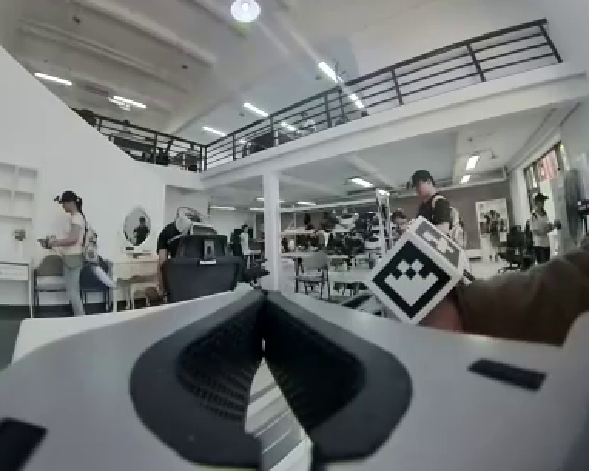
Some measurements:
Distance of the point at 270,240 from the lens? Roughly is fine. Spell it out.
Four hundred twenty-four centimetres
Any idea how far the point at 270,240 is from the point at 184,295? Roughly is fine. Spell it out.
Two hundred ninety-five centimetres
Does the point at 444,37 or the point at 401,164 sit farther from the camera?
The point at 401,164
